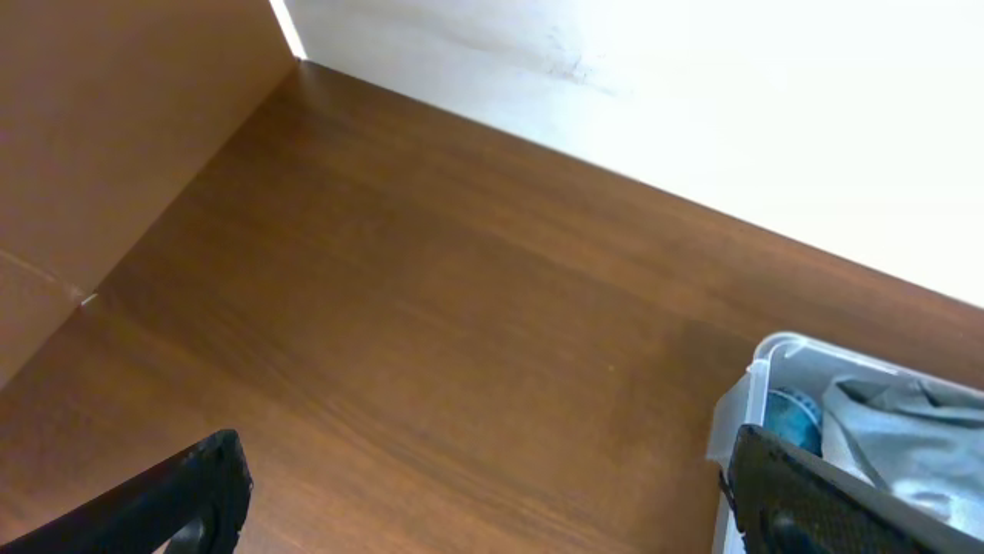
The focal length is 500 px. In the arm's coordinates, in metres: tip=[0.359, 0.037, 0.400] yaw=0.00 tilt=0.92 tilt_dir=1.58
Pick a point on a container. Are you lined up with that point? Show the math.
Container: at (797, 362)
Where the gripper would land if it went straight down: (499, 514)
Error right in the image ≈ 0.238 m
Error up in the image ≈ 0.109 m
Image right, in the arm's axes = (cos(yaw), sin(yaw)) = (cos(0.00), sin(0.00)) = (1.000, 0.000)
Image up, in the arm's axes = (-sin(yaw), cos(yaw)) = (0.000, 1.000)
Move = error right · image right + error up · image up = 0.238 · (1.000, 0.000) + 0.109 · (0.000, 1.000) = (0.238, 0.109) m
Target = tip + move = (0.359, 0.037) + (0.238, 0.109) = (0.597, 0.146) m
Distance to move = √(0.238² + 0.109²) = 0.262 m
Lined up (within 0.02 m)? 0.262 ≥ 0.02, so no
